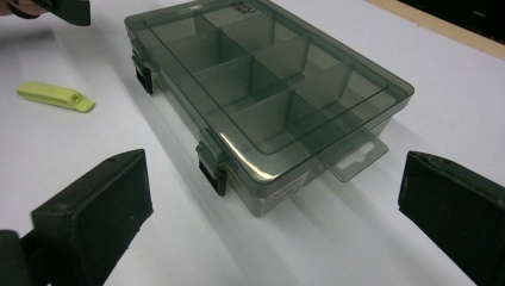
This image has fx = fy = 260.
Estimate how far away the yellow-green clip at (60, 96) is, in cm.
21.7
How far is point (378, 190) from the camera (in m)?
0.177
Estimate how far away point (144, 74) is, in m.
0.213
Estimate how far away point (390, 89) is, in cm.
18.2
